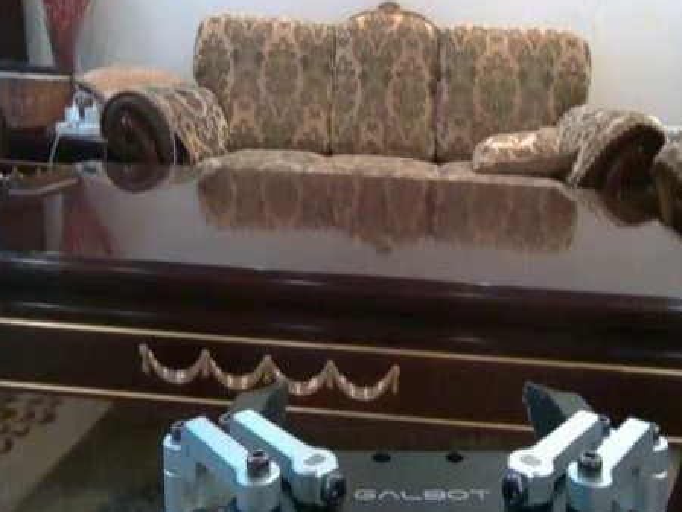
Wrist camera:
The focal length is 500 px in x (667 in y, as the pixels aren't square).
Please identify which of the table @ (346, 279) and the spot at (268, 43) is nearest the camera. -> That's the table @ (346, 279).
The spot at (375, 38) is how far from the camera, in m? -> I'd say 2.460 m.
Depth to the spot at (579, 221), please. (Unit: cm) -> The camera is 118.0 cm from the spot at (579, 221).
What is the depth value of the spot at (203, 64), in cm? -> 258.1 cm.
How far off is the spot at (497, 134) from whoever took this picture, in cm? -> It's roughly 235.4 cm from the lens.
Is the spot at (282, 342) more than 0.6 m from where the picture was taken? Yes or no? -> Yes.
